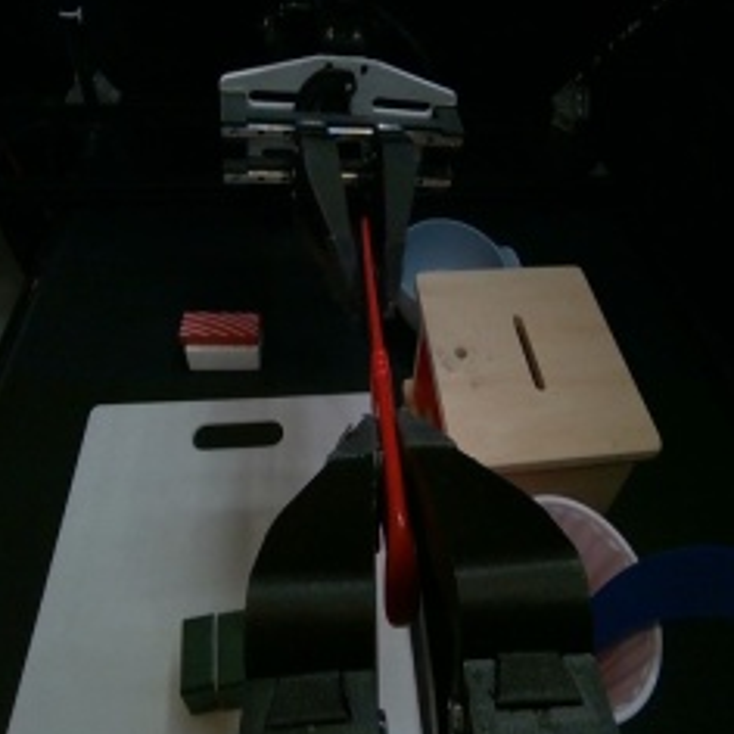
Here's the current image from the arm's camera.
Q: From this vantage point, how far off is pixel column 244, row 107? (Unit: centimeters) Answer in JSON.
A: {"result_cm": 24.8}
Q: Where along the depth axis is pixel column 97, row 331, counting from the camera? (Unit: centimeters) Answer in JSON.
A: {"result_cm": 50.6}
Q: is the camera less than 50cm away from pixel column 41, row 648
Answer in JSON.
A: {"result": true}
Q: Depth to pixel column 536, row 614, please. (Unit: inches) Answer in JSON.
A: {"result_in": 2.7}
